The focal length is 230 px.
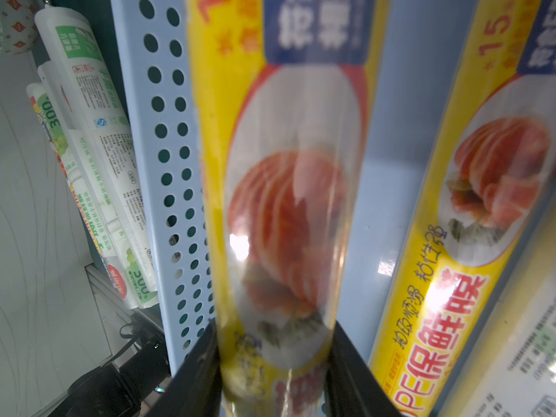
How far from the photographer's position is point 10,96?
369mm

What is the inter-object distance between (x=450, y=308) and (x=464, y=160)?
2.50 inches

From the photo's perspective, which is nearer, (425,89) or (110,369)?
(425,89)

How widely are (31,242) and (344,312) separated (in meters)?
0.59

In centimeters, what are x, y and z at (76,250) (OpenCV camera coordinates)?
(-45.8, 8.8, 50.3)

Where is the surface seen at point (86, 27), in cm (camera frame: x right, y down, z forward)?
(-19.8, -17.4, 22.6)

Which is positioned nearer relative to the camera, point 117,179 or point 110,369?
point 117,179

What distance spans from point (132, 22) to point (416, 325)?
199 millimetres

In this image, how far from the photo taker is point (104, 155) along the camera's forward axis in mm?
234

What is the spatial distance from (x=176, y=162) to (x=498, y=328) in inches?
7.26

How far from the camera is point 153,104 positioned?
0.13m

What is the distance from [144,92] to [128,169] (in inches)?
5.76

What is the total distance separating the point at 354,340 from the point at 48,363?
27.99 inches

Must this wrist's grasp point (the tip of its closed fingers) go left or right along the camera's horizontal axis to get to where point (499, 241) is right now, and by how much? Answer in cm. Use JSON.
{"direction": "right", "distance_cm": 8.8}

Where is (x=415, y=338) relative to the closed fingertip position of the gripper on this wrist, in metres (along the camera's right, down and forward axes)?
(0.072, 0.014, 0.032)

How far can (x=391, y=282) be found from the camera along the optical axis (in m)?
0.17

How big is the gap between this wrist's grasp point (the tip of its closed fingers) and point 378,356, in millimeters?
91

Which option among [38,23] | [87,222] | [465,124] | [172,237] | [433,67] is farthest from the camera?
[87,222]

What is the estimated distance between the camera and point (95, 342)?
59.8 centimetres

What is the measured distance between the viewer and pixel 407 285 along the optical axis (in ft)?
0.42

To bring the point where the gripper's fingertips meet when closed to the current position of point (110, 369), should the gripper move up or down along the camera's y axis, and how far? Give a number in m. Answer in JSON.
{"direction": "down", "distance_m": 0.177}

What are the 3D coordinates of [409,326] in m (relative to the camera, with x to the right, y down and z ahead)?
(0.069, 0.058, 0.129)

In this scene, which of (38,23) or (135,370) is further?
(135,370)

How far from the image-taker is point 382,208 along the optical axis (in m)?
0.15

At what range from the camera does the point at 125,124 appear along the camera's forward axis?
235 mm

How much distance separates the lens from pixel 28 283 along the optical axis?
0.44m

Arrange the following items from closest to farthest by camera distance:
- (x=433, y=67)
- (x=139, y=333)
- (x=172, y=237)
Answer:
(x=433, y=67)
(x=172, y=237)
(x=139, y=333)
